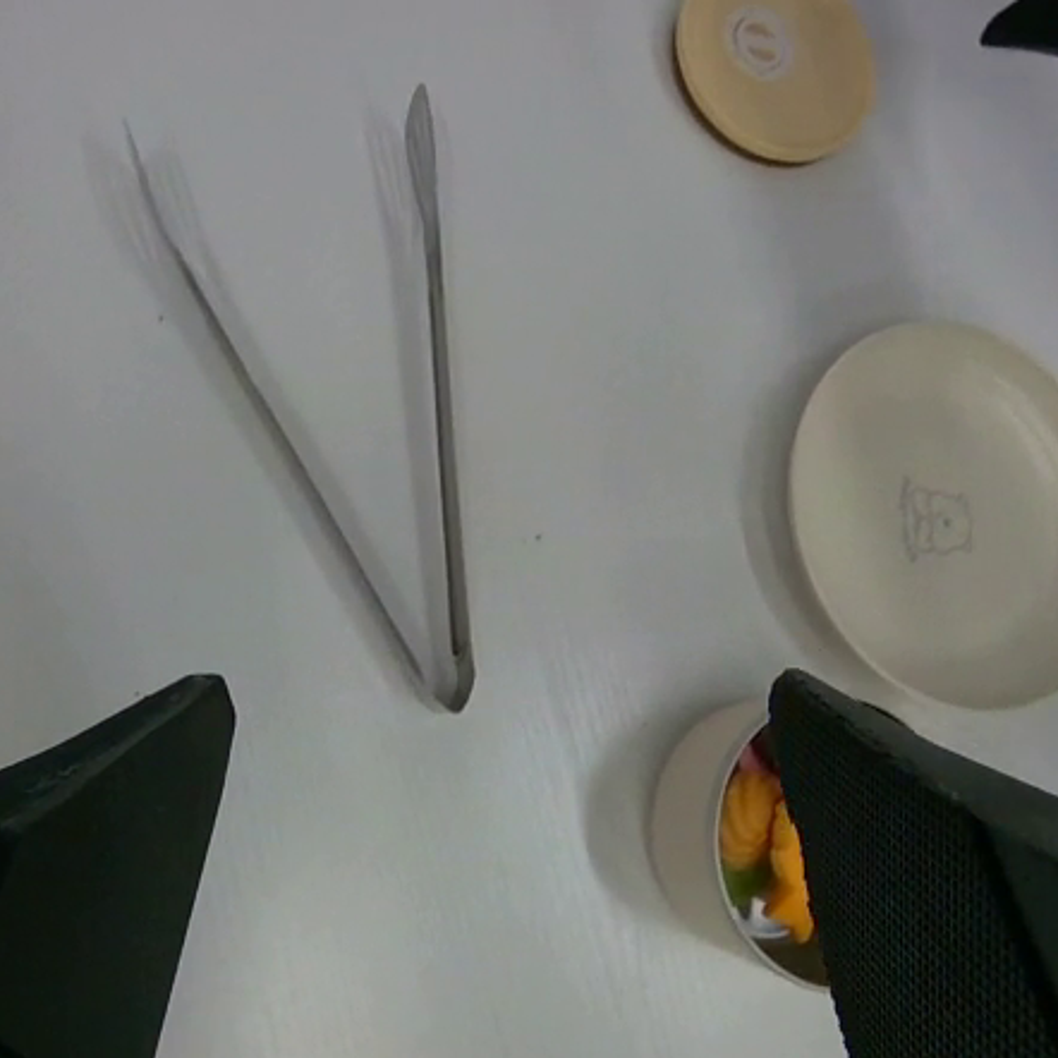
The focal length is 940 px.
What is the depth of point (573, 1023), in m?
0.389
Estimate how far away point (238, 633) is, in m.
0.382
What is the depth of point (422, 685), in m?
0.398
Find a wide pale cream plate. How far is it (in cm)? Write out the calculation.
Location: (956, 503)
Opposite edges: (867, 338), (1046, 696)
Apparent size = sqrt((1046 - 867)**2 + (696 - 338)**2) = 400 px
Actual size ~ 19.7 cm
Depth = focal length * actual size / apparent size = 940 * 19.7 / 400 = 46.3 cm
